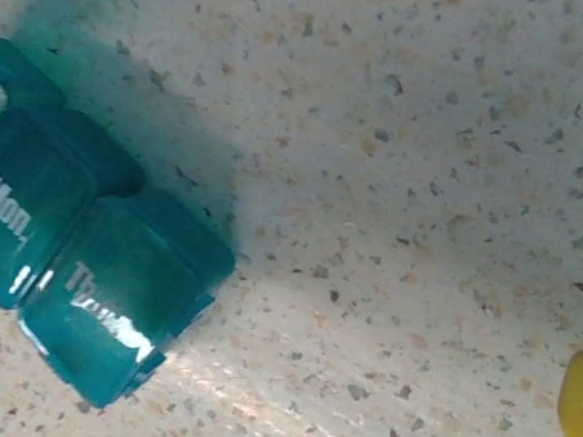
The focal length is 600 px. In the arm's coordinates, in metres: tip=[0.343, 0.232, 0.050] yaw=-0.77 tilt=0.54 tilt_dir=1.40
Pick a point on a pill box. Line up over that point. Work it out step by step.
Pill box: pixel (49, 233)
Where the gripper would land: (318, 318)
Offset right in the image: about -0.051 m
Offset up in the image: about 0.021 m
Image right, in the arm's axes = (cos(yaw), sin(yaw)) = (cos(-0.77), sin(-0.77)) = (0.718, -0.696)
Image up, in the arm's axes = (-sin(yaw), cos(yaw)) = (0.696, 0.718)
Move = offset right * image right + offset up * image up = -0.051 * (0.718, -0.696) + 0.021 * (0.696, 0.718) = (-0.022, 0.051) m
New position = tip + move = (0.343, 0.232) + (-0.022, 0.051) = (0.321, 0.283) m
Length of the move = sqrt((-0.022)^2 + 0.051^2) = 0.056 m
Lined up to begin with (within 0.02 m)? 0.056 >= 0.02, so no
